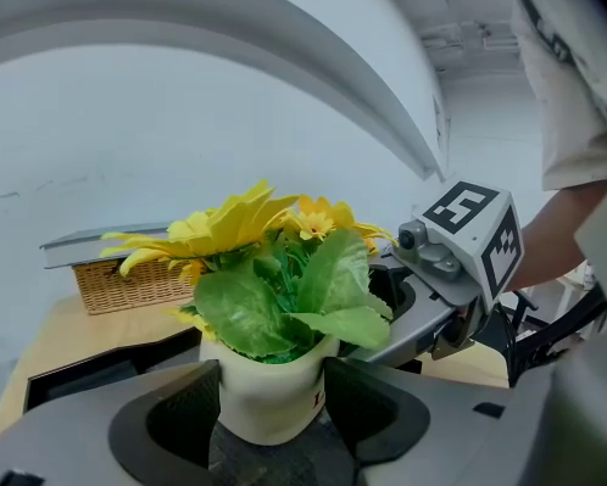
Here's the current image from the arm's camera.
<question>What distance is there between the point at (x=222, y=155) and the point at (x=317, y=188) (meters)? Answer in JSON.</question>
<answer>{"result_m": 0.369}</answer>
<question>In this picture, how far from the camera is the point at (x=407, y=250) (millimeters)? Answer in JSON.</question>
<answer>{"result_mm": 154}</answer>
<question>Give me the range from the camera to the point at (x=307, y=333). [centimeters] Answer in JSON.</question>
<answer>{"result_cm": 8.7}</answer>
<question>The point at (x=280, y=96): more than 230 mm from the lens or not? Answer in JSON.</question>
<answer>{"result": true}</answer>
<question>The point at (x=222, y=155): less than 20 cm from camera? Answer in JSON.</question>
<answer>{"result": false}</answer>
